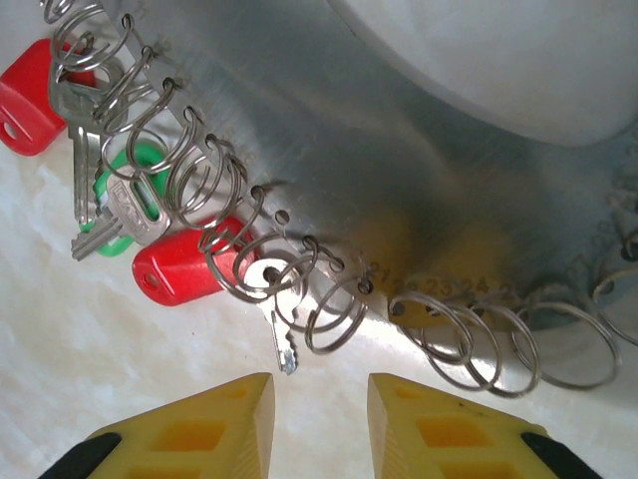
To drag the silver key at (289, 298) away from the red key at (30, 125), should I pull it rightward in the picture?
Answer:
yes
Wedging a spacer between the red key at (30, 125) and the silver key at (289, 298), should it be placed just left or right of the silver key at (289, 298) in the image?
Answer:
left
